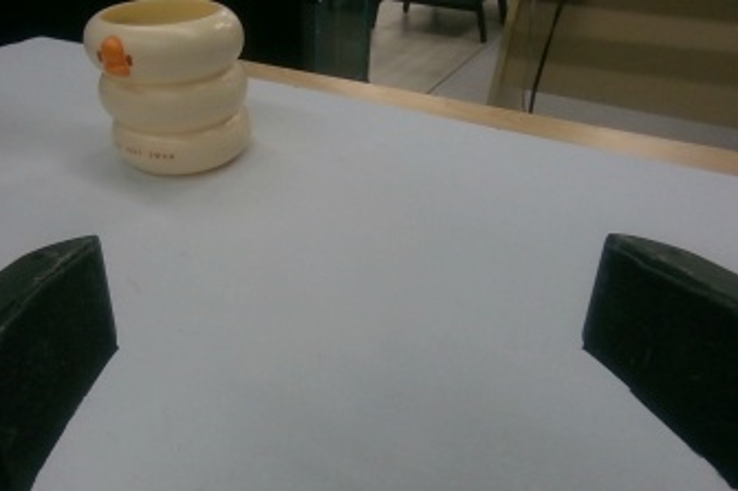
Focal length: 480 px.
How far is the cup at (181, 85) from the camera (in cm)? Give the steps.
Physical size ≈ 9.7 cm
Endpoints: (99, 92), (246, 81)
Apparent size = √((246 - 99)² + (92 - 81)²) = 147 px
Depth = focal length × physical size / apparent size = 480 × 9.7 / 147 = 31.7 cm
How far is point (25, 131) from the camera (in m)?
0.407
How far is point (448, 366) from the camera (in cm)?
21.0
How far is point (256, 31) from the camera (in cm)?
151.3
